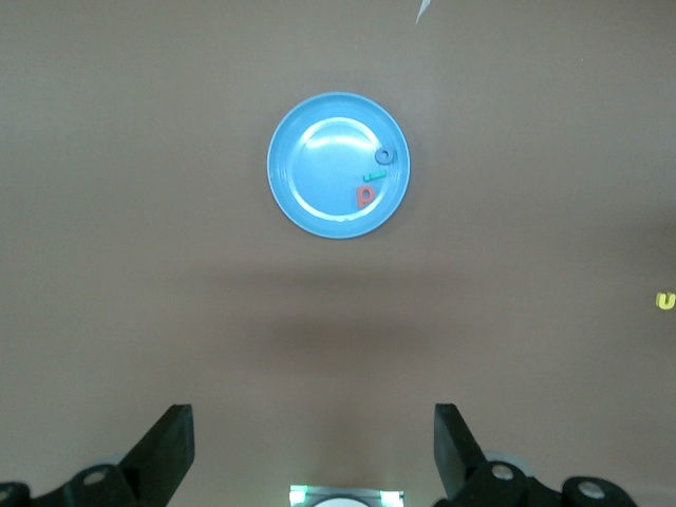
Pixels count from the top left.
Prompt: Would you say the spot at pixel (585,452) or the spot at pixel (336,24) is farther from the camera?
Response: the spot at pixel (585,452)

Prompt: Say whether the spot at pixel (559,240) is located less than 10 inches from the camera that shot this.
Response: no

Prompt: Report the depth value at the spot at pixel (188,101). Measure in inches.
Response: 22.6 inches

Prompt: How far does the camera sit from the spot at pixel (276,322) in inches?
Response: 25.0 inches

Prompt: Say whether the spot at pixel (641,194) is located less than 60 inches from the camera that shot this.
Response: yes

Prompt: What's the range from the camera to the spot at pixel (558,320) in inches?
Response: 24.7 inches

